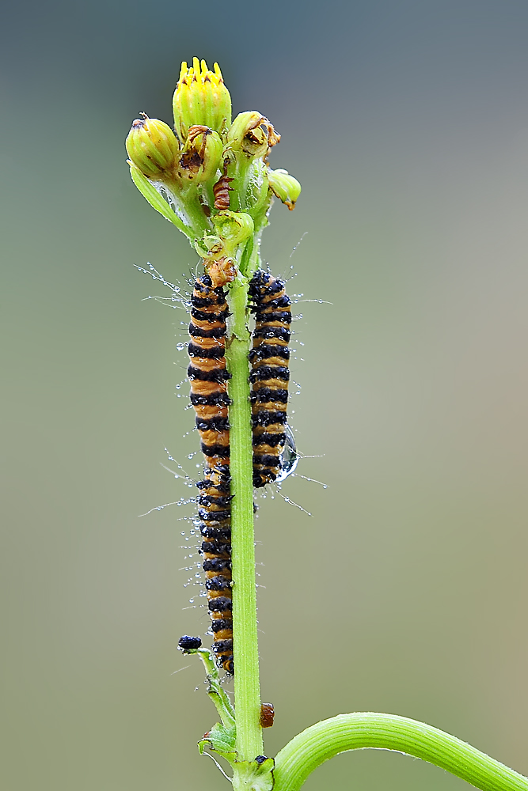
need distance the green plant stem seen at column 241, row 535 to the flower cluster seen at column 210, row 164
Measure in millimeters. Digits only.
36

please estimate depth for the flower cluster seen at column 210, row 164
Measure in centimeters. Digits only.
11.5

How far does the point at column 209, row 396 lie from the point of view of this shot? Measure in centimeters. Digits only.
11.8

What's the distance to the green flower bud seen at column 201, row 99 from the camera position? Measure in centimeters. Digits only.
11.6

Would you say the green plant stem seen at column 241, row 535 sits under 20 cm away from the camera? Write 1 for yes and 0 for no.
1

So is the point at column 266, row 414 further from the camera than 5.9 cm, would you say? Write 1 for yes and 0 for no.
1

